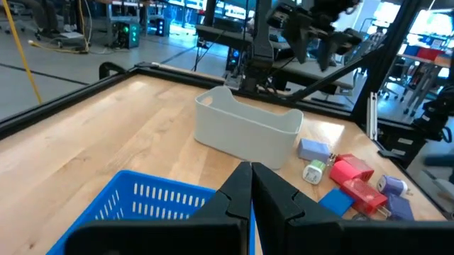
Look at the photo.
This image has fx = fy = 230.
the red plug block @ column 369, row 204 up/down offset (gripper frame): down 0.170 metres
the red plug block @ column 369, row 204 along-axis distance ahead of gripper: 0.192 metres
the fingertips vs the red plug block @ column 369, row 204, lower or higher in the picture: higher
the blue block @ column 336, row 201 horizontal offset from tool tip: right 0.156 metres
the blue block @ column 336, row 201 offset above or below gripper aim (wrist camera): down 0.170 metres
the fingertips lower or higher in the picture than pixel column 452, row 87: lower
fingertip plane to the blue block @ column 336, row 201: 0.199 metres
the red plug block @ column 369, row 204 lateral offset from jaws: right 0.204 metres
